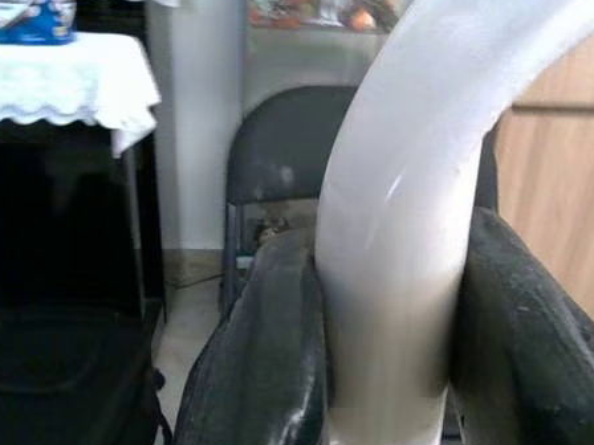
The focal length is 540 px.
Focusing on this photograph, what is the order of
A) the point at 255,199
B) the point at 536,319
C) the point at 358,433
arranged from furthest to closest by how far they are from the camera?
the point at 255,199 → the point at 358,433 → the point at 536,319

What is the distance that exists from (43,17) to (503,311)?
103.6 cm

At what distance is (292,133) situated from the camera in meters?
0.851

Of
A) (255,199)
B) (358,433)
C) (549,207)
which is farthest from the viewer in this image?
(549,207)

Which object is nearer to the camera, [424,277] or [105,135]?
[424,277]

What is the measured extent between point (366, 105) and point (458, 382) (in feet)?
0.131

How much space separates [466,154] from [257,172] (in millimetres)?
780

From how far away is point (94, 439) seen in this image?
828mm

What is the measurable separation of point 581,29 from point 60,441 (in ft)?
3.038

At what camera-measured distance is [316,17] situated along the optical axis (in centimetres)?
122.7

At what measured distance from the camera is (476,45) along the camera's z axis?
62mm

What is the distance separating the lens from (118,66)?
901 mm

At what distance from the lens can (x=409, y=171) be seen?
0.066 meters

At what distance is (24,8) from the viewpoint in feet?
2.995

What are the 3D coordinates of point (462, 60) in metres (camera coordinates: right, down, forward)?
(0.019, -0.019, 0.062)

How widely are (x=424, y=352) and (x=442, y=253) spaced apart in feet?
0.056

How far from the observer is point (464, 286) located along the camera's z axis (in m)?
0.073

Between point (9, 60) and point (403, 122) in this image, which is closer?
point (403, 122)

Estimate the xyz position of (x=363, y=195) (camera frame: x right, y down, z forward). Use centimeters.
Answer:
(0.9, -0.4, 6.9)

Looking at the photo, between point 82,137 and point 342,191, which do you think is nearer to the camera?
point 342,191

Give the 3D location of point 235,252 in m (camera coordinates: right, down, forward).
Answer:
(-0.095, 0.046, 0.834)

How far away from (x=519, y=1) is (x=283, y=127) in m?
0.800

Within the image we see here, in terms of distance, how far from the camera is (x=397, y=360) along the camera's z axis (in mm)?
77
